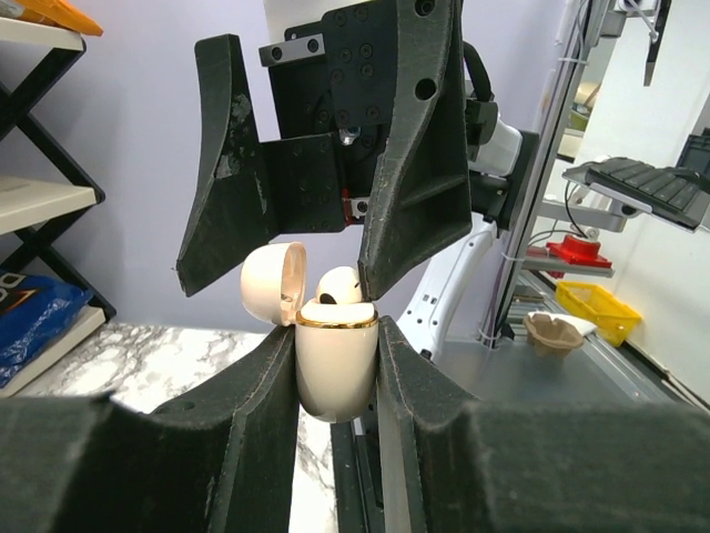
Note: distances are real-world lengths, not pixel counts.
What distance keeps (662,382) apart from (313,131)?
2691 mm

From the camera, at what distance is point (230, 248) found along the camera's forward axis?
196 millimetres

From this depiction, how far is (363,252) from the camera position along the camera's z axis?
5.62 inches

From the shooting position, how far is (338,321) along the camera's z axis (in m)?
0.117

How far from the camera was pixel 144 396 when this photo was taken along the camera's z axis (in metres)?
0.585

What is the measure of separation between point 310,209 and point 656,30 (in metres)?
0.538

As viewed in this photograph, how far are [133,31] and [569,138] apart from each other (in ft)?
10.511

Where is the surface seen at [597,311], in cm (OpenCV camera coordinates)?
(143.8, 23.8, 259.1)

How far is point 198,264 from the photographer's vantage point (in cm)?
17.6

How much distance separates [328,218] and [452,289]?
33.2 centimetres

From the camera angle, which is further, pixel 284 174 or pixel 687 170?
pixel 687 170

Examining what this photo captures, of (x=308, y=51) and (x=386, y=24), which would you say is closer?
(x=386, y=24)

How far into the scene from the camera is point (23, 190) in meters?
0.580

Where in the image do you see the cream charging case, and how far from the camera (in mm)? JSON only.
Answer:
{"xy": [335, 368], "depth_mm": 97}

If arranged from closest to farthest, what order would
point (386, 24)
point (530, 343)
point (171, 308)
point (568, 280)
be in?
point (386, 24), point (171, 308), point (530, 343), point (568, 280)

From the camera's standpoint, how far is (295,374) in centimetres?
9.3

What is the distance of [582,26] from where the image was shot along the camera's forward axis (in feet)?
2.072

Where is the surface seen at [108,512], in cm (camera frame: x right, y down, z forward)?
(-1.7, 1.7, 3.0)
